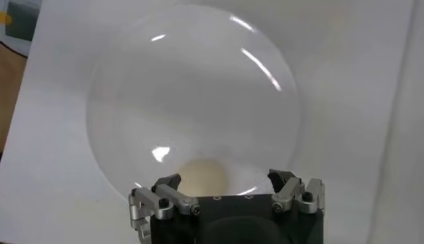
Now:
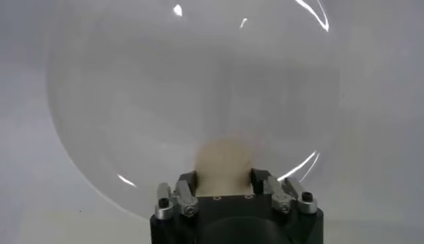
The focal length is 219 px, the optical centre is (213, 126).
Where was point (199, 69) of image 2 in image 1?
[193, 106]
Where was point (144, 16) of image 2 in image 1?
[157, 66]
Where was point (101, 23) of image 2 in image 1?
[126, 68]
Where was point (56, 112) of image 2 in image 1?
[88, 128]
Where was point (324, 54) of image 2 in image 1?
[288, 102]
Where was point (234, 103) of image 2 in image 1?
[216, 132]
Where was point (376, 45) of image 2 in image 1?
[330, 98]
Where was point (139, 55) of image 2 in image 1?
[151, 92]
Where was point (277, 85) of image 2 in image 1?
[250, 122]
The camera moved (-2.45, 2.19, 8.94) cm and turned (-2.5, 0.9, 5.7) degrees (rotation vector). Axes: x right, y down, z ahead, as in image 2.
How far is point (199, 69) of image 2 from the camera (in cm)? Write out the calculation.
In image 1: (193, 106)
Lens distortion: small
Corrected for the turn = (193, 106) rotated by (2.5, -0.9, -5.7) degrees = (187, 99)
Disparity in y = 99 − 69 = 30 px
Pixels from centre = 99 − 126 = -27 px
Depth = (focal length × move down − pixels from centre × move ahead) / disparity = (219 × 2.19 − (-27) × 8.94) / 30 = (479.61 − (-241.38)) / 30 = 720.99 / 30 = 24.0 cm
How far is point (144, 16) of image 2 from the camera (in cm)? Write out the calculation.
In image 1: (157, 66)
Lens distortion: small
Corrected for the turn = (157, 66) rotated by (2.5, -0.9, -5.7) degrees = (146, 61)
Disparity in y = 61 − 16 = 45 px
Pixels from centre = 61 − 126 = -65 px
Depth = (focal length × move down − pixels from centre × move ahead) / disparity = (219 × 2.19 − (-65) × 8.94) / 45 = (479.61 − (-581.1)) / 45 = 1060.71 / 45 = 23.6 cm
